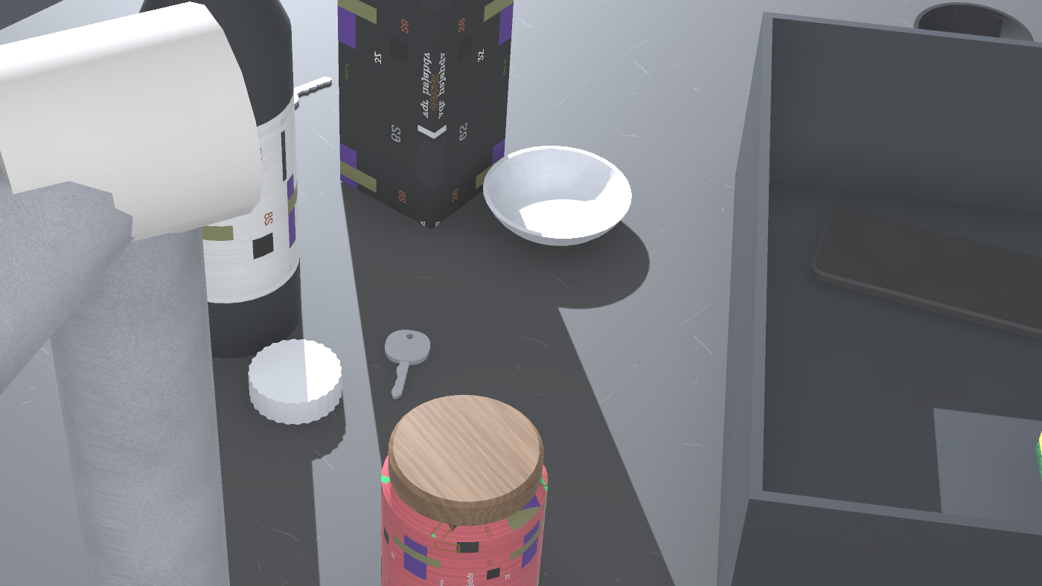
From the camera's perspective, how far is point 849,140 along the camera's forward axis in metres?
1.072

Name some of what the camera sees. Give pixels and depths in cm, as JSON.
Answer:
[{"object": "bowl", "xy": [557, 195], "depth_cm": 107.5}, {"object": "cap", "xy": [295, 381], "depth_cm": 92.7}]

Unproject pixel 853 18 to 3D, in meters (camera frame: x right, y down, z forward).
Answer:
(0.234, -0.193, 1.249)

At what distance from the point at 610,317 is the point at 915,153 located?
8.78 inches

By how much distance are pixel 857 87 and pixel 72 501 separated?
1.656ft

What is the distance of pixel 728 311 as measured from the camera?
39.78 inches

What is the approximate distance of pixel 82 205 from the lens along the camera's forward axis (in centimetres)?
45.7

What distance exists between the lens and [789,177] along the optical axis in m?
1.095

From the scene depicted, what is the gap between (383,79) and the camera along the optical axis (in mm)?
1005

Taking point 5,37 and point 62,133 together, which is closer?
point 62,133

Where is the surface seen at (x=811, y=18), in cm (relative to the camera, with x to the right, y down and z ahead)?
(16.7, -15.8, 102.4)

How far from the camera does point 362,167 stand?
1059 mm

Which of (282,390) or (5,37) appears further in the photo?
(5,37)

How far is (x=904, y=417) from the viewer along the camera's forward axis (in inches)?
37.39

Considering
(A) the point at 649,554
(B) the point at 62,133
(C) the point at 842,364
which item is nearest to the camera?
(B) the point at 62,133

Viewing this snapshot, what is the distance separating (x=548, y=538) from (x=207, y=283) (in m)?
0.222

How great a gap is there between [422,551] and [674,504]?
0.184m

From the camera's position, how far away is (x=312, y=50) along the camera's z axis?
3.879ft
